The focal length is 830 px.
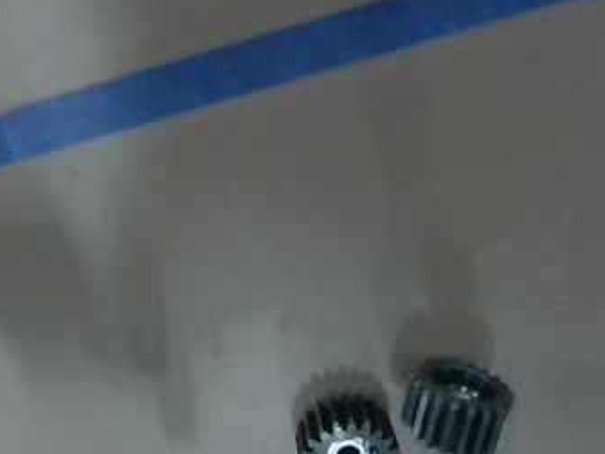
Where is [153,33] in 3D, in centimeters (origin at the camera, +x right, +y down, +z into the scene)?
(-2.7, -3.6, 15.2)

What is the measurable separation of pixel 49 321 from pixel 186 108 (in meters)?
0.05

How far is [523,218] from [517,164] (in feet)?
0.04

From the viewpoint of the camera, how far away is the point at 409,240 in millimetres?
171

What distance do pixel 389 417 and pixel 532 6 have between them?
0.09m

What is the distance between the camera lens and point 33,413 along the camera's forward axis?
177 mm

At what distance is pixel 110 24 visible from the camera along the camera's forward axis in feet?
0.50

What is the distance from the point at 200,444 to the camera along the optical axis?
0.18 m

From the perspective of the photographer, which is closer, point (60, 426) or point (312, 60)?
point (312, 60)

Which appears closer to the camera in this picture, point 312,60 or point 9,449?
point 312,60

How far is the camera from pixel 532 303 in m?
0.18

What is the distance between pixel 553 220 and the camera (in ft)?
0.57

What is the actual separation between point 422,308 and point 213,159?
2.15 inches

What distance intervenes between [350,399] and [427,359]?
0.02 metres

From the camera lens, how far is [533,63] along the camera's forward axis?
0.529 ft

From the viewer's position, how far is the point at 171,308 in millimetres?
172

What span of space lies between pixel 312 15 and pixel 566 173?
60 millimetres

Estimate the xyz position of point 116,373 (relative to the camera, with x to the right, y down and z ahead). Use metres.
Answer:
(-0.039, 0.031, 0.175)

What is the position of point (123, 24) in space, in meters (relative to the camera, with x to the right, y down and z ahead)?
(-0.033, -0.037, 0.151)

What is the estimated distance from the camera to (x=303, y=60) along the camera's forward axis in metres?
0.16
